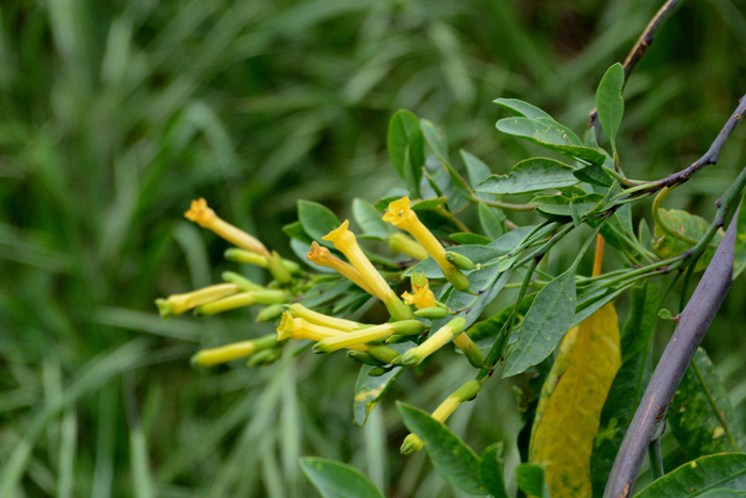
the flower tube at pixel (369, 335) long side - 32 mm
the thin twig at pixel (504, 205) measured width - 2 mm
breadth of the green leaf at pixel (703, 412) - 22 mm
